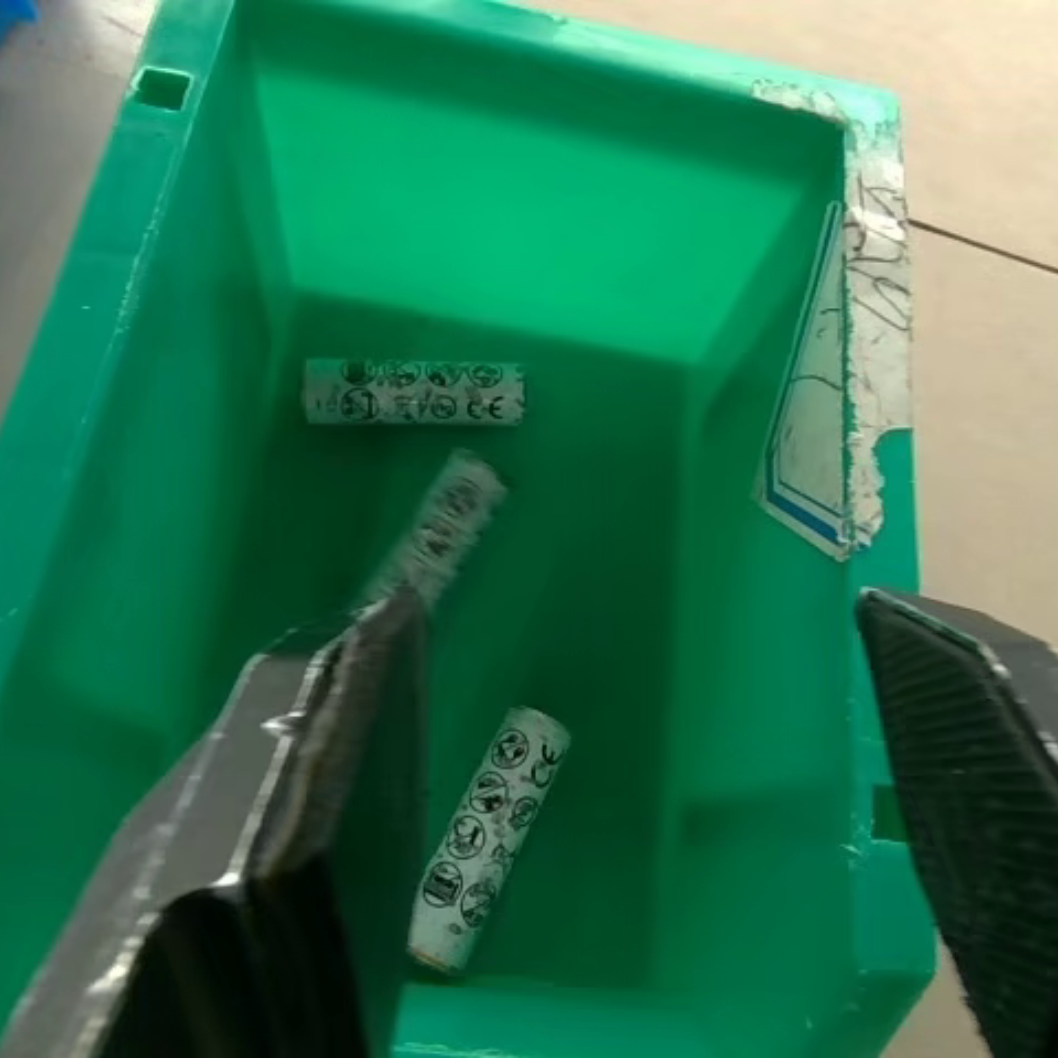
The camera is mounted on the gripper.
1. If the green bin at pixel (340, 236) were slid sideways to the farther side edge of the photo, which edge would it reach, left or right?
Right.
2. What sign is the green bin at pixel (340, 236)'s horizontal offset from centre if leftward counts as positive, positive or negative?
Positive.
